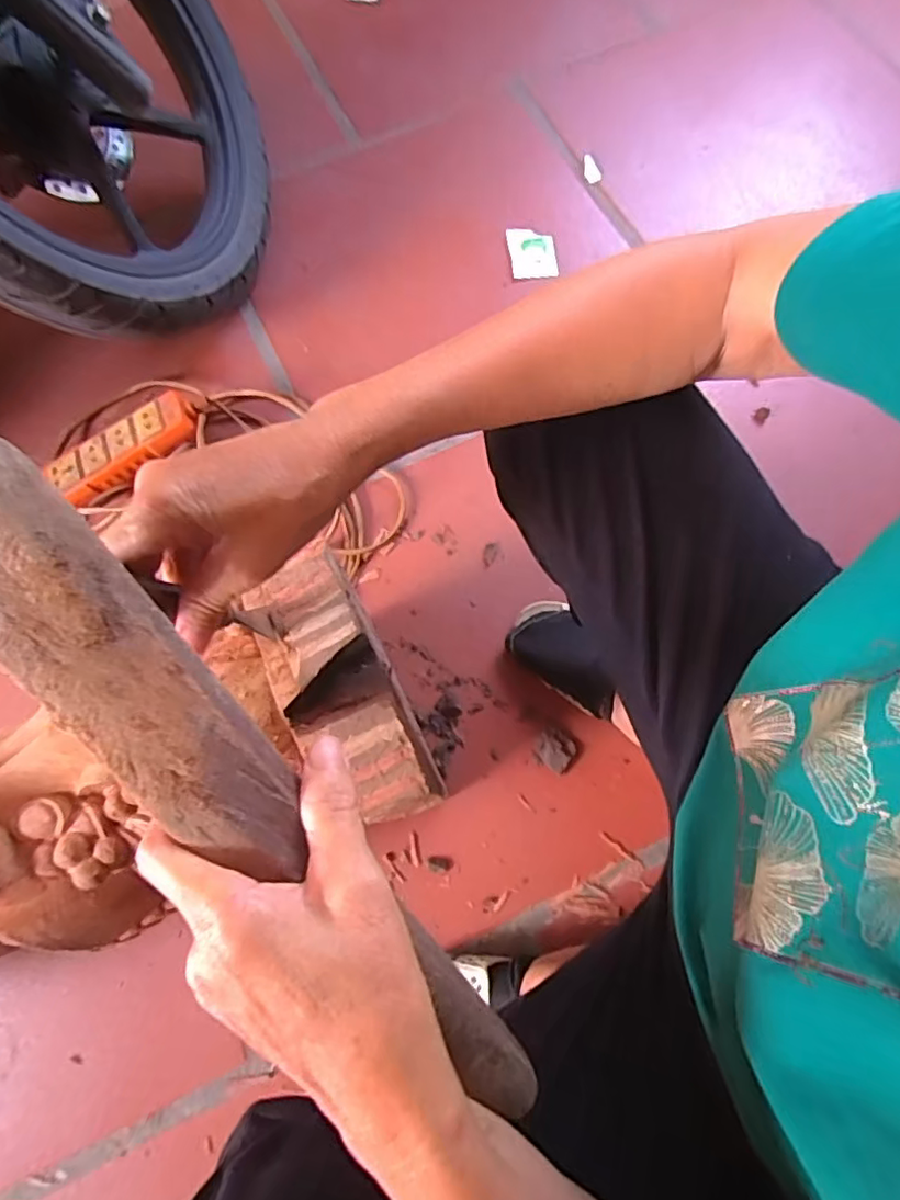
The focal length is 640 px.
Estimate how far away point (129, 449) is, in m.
0.729
